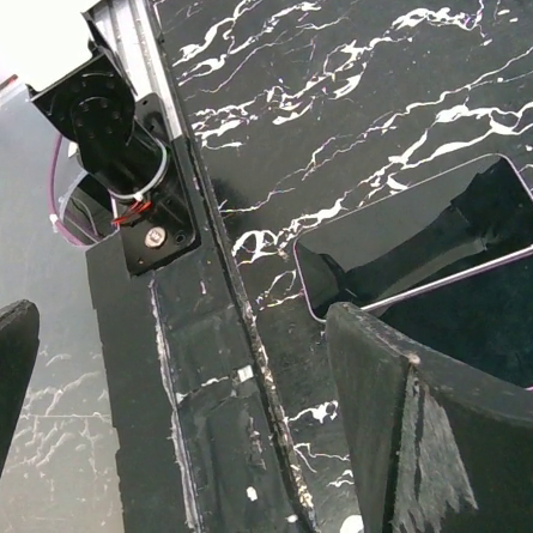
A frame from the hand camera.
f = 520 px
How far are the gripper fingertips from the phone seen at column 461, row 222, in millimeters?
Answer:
The phone seen at column 461, row 222 is 238 mm away.
